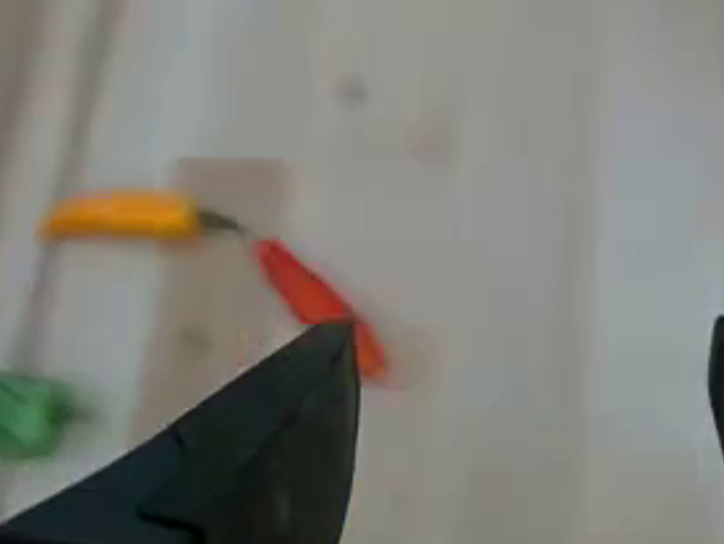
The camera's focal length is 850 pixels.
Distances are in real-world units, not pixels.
A straight line from the spot at pixel (662, 281) to the spot at pixel (461, 398) would be 6.9 centimetres long.
A straight line from the spot at pixel (121, 302) to the spot at pixel (429, 419) would be 10.6 centimetres long.
A straight line from the spot at pixel (688, 521) to the spot at pixel (165, 343) would be 16.3 centimetres long.
The distance from the camera to the spot at pixel (461, 398) comes out to 24.9 centimetres.
The spot at pixel (165, 343) appears at a camera distance of 27.4 centimetres.
